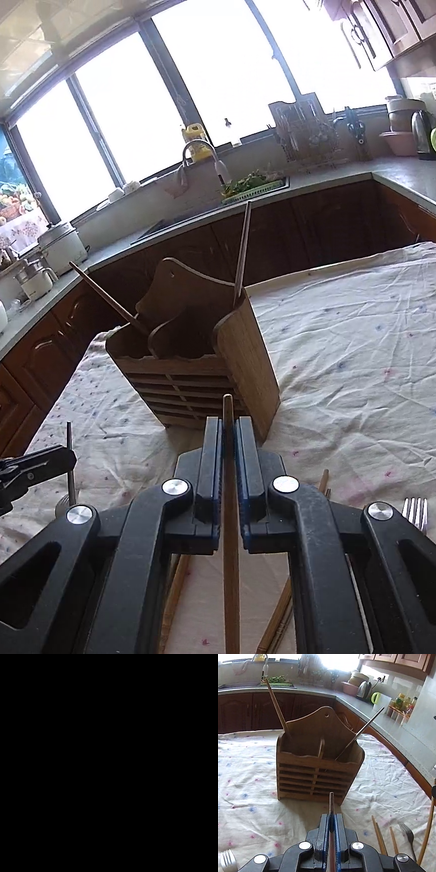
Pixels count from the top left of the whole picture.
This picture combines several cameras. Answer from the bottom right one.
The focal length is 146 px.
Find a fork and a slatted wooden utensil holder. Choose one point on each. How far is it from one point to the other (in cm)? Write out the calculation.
Fork: pixel (408, 834), depth ~ 28.9 cm
Slatted wooden utensil holder: pixel (317, 772), depth ~ 25.3 cm
Gap in the image plane ~ 25.1 cm
Depth gap = 28.9 - 25.3 = 3.6 cm
Straight-line distance = sqrt(gap in the image plane**2 + depth gap**2) = sqrt(25.1**2 + 3.6**2) = 25.4 cm
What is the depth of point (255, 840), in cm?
21.4
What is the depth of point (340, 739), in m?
0.280
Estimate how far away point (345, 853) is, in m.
0.075
